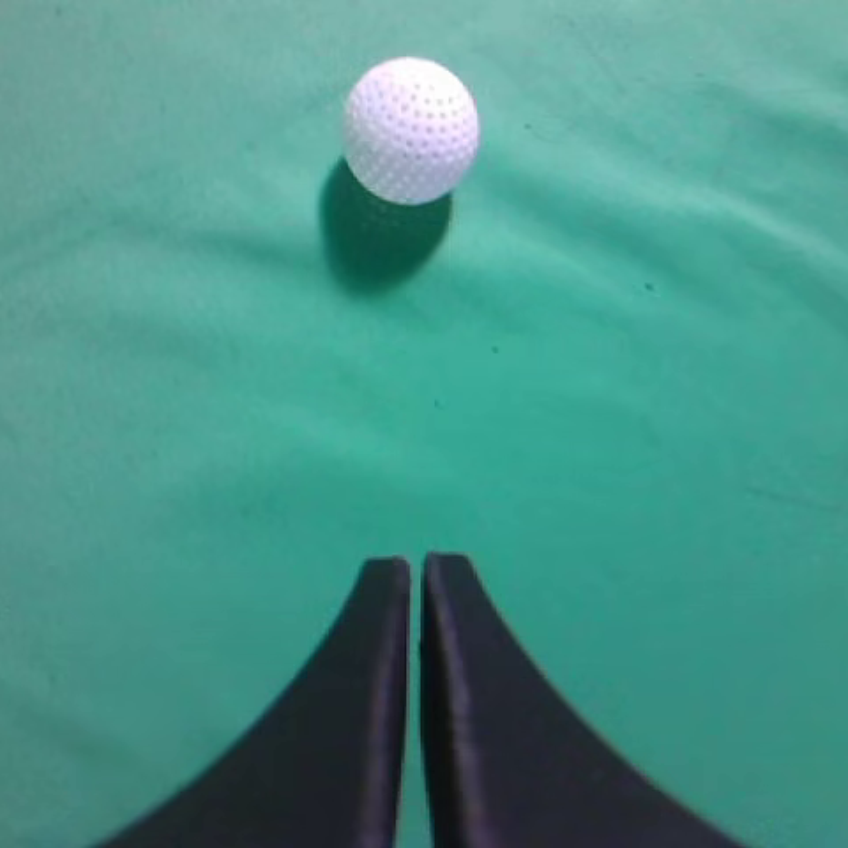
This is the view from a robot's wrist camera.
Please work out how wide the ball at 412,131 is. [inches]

Maybe 1.5 inches.

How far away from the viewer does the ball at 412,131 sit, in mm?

I'd say 238 millimeters.

